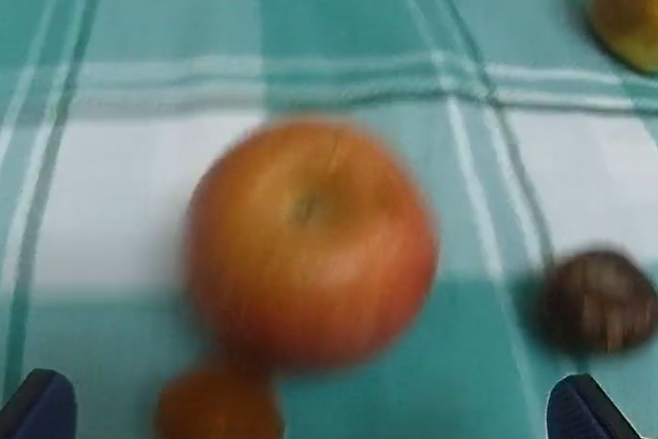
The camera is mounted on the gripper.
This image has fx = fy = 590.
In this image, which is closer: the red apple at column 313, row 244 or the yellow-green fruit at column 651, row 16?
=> The red apple.
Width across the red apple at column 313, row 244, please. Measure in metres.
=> 0.059 m.
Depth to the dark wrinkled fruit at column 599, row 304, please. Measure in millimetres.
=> 152 mm.
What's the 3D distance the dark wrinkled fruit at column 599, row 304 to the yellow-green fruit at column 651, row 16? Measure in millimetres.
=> 156 mm.
